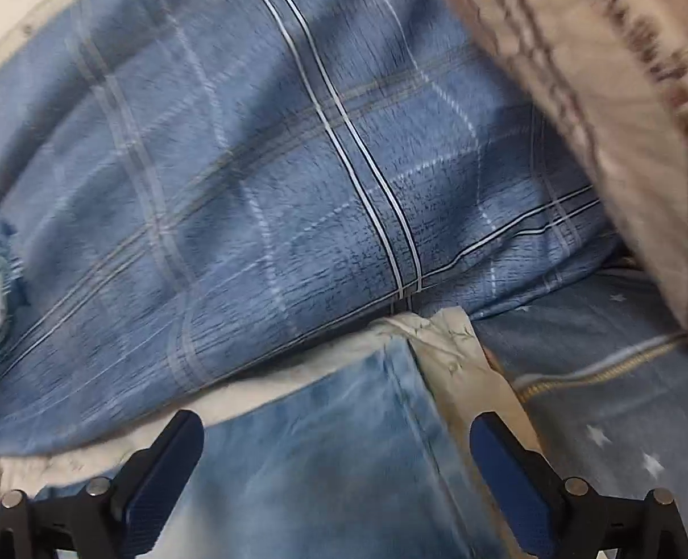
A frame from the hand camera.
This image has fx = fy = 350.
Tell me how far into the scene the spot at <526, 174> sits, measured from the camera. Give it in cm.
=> Approximately 23.5 cm.
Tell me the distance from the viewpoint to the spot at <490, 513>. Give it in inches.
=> Depth: 4.5 in.
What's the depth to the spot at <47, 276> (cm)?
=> The spot at <47, 276> sits about 23.7 cm away.
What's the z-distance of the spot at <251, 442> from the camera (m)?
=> Around 0.186 m.
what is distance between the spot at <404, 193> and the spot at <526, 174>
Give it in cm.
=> Close to 10.8 cm.
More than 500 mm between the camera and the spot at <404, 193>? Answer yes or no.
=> No
